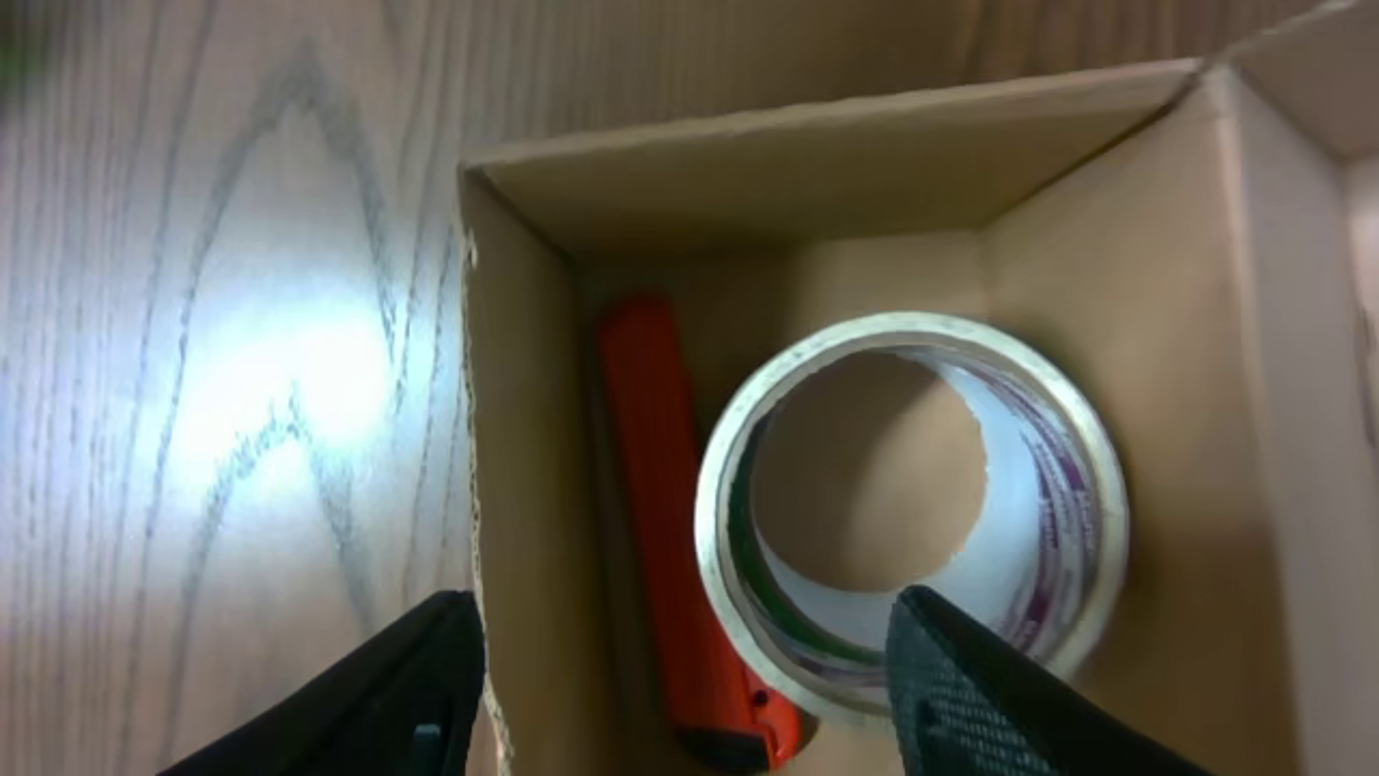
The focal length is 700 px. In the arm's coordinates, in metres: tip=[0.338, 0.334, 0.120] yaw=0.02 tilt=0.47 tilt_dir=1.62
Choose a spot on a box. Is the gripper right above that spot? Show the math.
Box: at (1127, 208)
Going straight down, the gripper lands at: (687, 556)
Offset right in the image ≈ 0.094 m
Offset up in the image ≈ 0.075 m
Image right, in the arm's axes = (cos(yaw), sin(yaw)) = (cos(0.02), sin(0.02)) = (1.000, 0.020)
Image up, in the arm's axes = (-sin(yaw), cos(yaw)) = (-0.020, 1.000)
Move = offset right × image right + offset up × image up = 0.094 × (1.000, 0.020) + 0.075 × (-0.020, 1.000) = (0.092, 0.077) m
New position = tip + move = (0.338, 0.334) + (0.092, 0.077) = (0.430, 0.411) m
Length of the move = √(0.092² + 0.077²) = 0.120 m
Lined up (within 0.02 m)? 0.120 ≥ 0.02, so no
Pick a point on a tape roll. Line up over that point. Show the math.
Tape roll: at (1031, 578)
Going straight down, the gripper lands at: (687, 556)
Offset right in the image ≈ 0.088 m
Offset up in the image ≈ -0.011 m
Image right, in the arm's axes = (cos(yaw), sin(yaw)) = (cos(0.02), sin(0.02)) = (1.000, 0.020)
Image up, in the arm's axes = (-sin(yaw), cos(yaw)) = (-0.020, 1.000)
Move = offset right × image right + offset up × image up = 0.088 × (1.000, 0.020) + (-0.011) × (-0.020, 1.000) = (0.088, -0.009) m
New position = tip + move = (0.338, 0.334) + (0.088, -0.009) = (0.426, 0.325) m
Length of the move = √(0.088² + (-0.009)²) = 0.088 m
Lined up already (within 0.02 m)? 0.088 ≥ 0.02, so no
